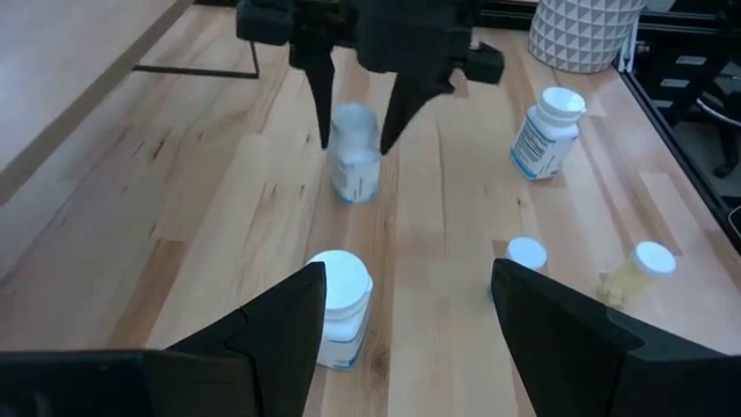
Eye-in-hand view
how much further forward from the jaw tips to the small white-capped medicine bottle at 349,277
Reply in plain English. About 9.3 cm along the axis.
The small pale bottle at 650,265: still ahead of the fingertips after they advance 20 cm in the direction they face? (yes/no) no
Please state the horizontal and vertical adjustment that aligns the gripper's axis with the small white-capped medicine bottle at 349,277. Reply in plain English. It's 2.5 cm to the left and 5.3 cm down in the gripper's frame.
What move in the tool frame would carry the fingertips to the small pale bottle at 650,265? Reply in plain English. The fingertips will meet the small pale bottle at 650,265 after a gripper-frame move of 18.2 cm to the right, 6.8 cm down and 13.6 cm forward.
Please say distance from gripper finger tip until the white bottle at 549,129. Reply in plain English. About 30.8 cm from the white bottle at 549,129.
